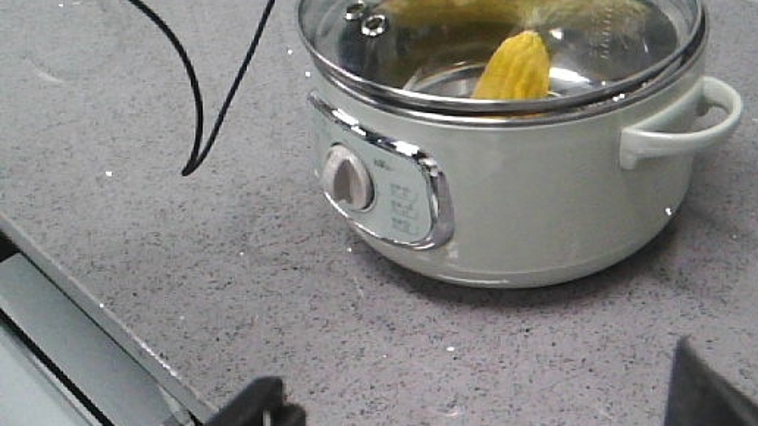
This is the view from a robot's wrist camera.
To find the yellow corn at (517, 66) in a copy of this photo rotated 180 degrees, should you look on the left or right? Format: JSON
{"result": "left"}
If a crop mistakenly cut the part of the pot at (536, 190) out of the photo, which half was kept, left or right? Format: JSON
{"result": "left"}
